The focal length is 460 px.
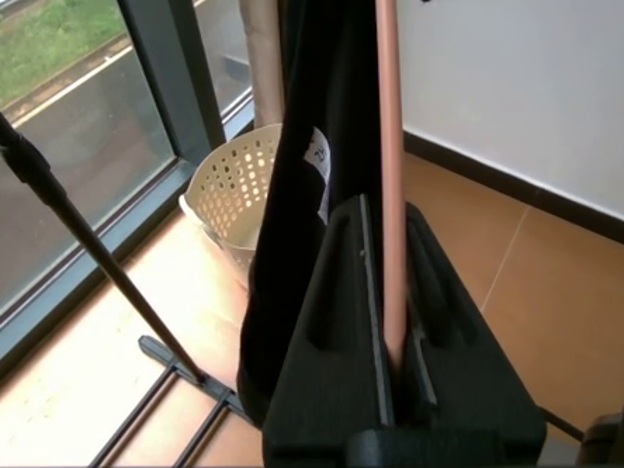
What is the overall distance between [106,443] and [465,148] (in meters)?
1.28

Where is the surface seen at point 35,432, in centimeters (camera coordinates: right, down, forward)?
(-66.0, 47.6, 112.5)

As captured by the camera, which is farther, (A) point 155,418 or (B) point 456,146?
(B) point 456,146

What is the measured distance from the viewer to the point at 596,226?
1.31m

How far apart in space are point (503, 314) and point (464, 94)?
0.64 meters

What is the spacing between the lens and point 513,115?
124.4cm

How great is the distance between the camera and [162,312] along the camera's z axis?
1288 mm

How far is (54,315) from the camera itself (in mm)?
1260

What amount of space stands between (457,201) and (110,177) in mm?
1061

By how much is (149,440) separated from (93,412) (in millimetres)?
167

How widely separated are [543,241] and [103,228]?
1.32 m

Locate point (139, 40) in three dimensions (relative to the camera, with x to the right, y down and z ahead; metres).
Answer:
(-0.444, -0.505, 1.198)

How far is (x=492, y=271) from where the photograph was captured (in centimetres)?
126.2

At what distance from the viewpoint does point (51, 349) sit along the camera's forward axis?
1.25 metres

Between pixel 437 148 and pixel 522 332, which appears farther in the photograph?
pixel 437 148

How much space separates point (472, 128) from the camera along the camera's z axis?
1.36 m

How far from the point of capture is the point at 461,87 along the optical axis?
1284 millimetres

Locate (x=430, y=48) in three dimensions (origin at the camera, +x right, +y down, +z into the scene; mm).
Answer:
(339, -529, 1262)

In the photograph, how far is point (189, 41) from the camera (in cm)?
110.3

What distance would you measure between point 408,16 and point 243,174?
25.14 inches

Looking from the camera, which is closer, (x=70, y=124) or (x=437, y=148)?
(x=70, y=124)
